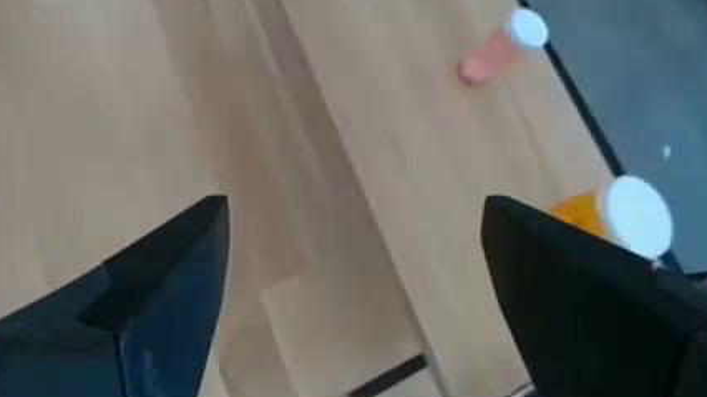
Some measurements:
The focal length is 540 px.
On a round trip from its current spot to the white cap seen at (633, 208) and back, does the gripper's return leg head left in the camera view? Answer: yes
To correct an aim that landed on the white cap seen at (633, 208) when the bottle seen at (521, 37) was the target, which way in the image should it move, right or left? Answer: left
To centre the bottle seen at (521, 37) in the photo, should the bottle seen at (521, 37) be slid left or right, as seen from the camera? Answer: left
